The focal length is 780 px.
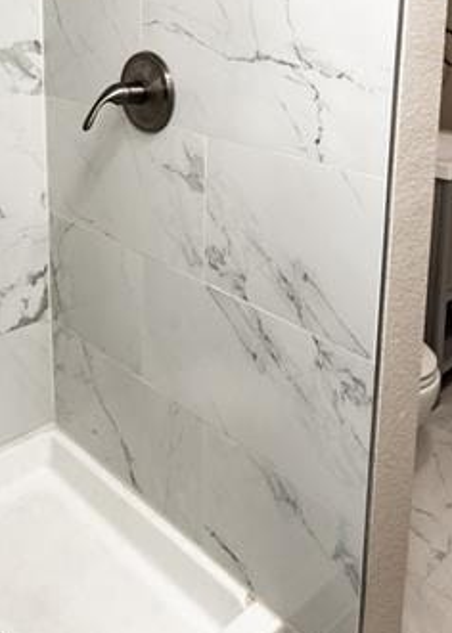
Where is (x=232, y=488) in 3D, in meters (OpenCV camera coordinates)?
(0.01, 0.34, 1.60)

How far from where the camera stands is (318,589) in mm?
1462

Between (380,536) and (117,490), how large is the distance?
0.78 m

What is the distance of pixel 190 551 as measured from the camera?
1.75 m

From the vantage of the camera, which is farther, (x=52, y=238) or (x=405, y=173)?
(x=52, y=238)

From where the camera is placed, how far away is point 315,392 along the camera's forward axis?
136 centimetres

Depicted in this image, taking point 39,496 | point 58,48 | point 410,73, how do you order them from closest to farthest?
point 410,73
point 58,48
point 39,496

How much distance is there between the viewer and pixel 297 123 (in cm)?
124

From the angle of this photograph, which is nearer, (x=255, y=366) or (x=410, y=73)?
(x=410, y=73)

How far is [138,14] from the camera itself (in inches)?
58.4

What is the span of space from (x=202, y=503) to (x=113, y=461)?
0.35 metres

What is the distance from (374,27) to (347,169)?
21 cm

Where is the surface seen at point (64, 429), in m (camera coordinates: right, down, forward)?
(-0.43, 0.29, 2.12)

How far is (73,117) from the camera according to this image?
5.73 ft

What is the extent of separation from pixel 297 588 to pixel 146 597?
425mm

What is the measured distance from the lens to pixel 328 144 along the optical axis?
120 centimetres

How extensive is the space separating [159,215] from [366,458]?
636 mm

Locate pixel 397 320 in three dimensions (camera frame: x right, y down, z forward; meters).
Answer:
(0.27, 0.00, 1.22)

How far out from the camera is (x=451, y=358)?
283 centimetres

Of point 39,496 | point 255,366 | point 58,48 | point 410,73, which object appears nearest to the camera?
point 410,73

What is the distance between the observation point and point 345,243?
122 cm

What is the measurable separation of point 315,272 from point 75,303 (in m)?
0.81
